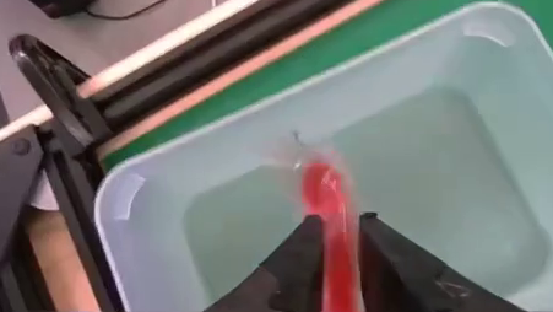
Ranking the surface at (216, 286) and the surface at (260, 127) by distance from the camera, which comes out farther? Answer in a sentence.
It's the surface at (216, 286).

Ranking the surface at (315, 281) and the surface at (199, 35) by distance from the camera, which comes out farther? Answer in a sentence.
It's the surface at (199, 35).

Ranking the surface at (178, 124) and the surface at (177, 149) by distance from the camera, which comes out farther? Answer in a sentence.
It's the surface at (178, 124).

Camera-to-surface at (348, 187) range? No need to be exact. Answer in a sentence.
The surface at (348, 187) sits about 208 mm away.

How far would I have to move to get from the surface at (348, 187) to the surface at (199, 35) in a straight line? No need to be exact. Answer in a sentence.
They're about 119 mm apart.

